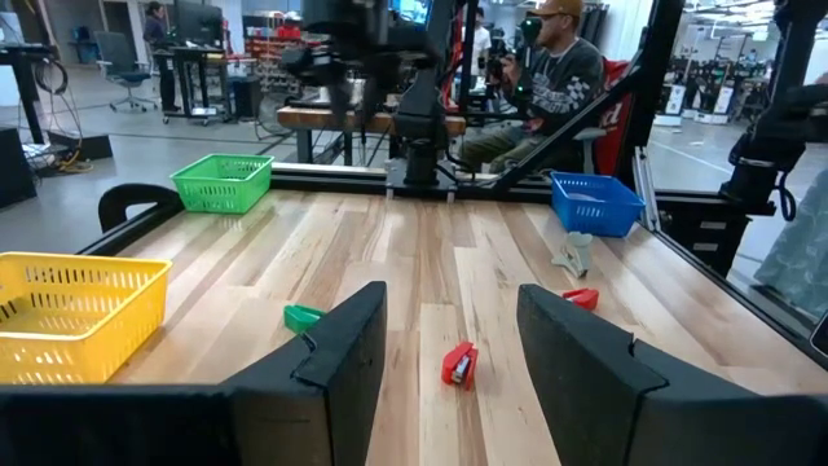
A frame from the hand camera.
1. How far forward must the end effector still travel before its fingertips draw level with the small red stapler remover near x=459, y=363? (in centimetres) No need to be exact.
Around 18 cm.
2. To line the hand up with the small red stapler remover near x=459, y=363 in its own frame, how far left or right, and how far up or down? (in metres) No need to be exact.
Right 0.02 m; down 0.15 m.
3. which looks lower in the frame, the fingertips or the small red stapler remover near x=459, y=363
The small red stapler remover near x=459, y=363.
